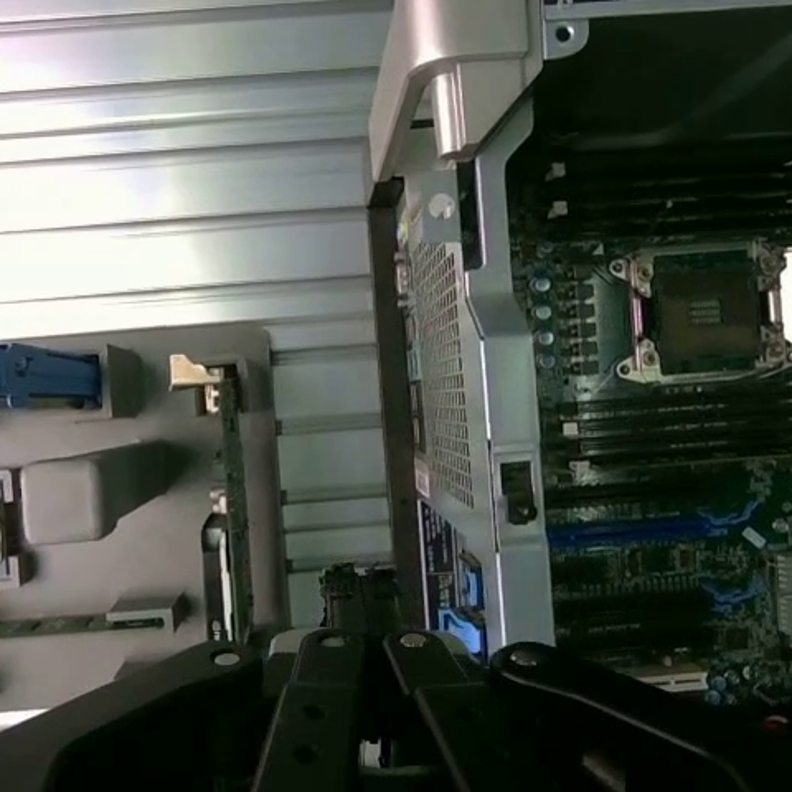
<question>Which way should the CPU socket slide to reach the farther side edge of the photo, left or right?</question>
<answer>Left</answer>
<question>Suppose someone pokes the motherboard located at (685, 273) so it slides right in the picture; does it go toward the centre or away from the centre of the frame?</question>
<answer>Away from the centre</answer>
